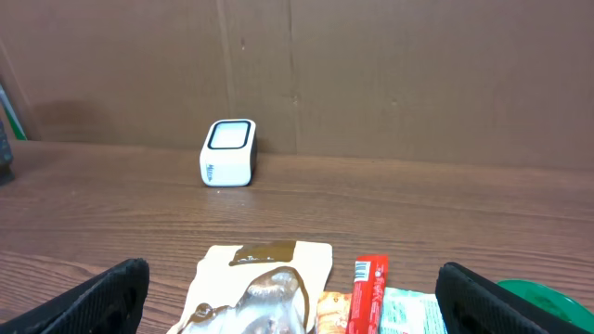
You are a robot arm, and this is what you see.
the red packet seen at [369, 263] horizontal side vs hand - Right
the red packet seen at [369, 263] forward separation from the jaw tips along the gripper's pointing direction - 160 millimeters
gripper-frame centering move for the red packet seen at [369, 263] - Right by 74 millimeters, then down by 141 millimeters
